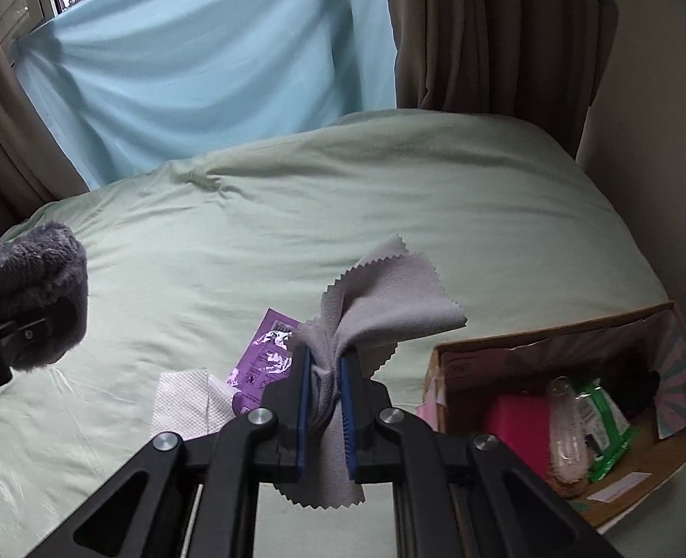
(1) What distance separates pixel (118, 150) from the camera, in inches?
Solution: 32.0 in.
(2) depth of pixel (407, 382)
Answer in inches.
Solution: 12.0 in.
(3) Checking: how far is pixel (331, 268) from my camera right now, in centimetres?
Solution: 40.7 cm.
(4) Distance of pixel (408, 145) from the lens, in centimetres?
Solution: 52.4 cm.
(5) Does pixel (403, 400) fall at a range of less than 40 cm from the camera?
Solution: Yes.
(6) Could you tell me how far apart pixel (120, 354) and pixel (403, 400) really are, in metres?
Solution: 0.392 m.
